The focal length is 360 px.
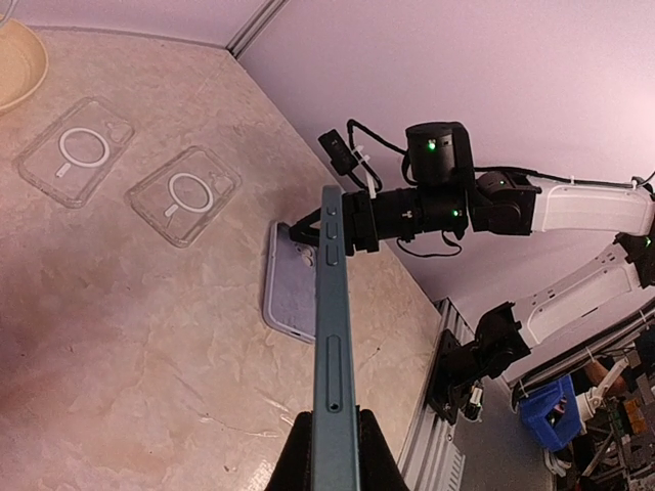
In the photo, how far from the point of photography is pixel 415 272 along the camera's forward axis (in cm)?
75.5

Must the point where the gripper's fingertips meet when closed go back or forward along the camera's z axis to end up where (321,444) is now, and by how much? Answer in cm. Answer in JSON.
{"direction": "back", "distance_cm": 2.5}

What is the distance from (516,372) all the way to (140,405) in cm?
78.8

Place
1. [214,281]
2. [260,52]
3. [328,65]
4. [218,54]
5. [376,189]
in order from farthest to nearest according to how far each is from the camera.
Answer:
[260,52] → [328,65] → [218,54] → [376,189] → [214,281]

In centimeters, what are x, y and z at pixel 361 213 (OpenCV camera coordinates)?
(3.6, -3.6, 39.3)

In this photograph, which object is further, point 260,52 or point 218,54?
point 260,52

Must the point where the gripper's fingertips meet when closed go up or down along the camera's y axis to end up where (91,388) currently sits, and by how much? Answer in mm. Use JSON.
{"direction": "down", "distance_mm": 45}

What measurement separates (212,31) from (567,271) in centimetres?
87.7

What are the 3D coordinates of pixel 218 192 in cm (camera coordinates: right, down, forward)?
(-12.9, -6.3, 40.8)

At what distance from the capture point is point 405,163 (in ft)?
1.35

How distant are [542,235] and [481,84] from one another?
0.31 m

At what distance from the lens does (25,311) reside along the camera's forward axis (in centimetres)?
18.4

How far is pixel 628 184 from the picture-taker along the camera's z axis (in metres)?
0.32

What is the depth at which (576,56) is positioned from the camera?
1.592ft

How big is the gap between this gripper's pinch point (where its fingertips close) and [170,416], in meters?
0.19

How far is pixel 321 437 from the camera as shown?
0.07 m

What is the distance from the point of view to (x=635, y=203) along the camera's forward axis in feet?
1.02

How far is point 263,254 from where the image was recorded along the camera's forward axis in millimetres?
407

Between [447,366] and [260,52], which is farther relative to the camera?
[260,52]

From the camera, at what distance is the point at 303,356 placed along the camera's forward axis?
36.2cm

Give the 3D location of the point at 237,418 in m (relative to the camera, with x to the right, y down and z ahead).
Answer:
(-0.074, 0.140, 0.265)

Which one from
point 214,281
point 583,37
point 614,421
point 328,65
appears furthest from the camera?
point 614,421

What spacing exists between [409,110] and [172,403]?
0.62m

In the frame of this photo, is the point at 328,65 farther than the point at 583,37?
Yes

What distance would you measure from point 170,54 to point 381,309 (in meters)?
0.53

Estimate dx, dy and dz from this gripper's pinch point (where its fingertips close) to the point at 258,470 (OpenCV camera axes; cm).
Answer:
(-5.7, 12.8, 15.3)

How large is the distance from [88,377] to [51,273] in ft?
0.27
